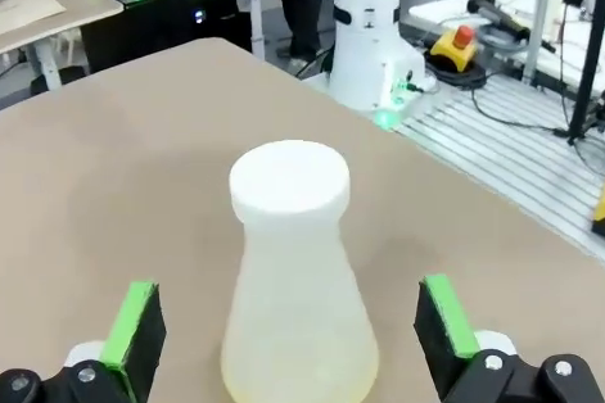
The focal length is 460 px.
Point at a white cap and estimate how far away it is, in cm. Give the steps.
Location: (285, 181)
Endpoints: (230, 183), (348, 179)
Apparent size = sqrt((348 - 230)^2 + (183 - 179)^2) = 118 px
True size: about 4.9 cm
Distance = focal length * true size / apparent size = 460 * 4.9 / 118 = 19.1 cm
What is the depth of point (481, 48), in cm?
98.1
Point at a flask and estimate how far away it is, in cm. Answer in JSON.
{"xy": [299, 351], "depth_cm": 22.1}
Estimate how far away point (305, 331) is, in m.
0.216
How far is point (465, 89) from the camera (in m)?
0.908
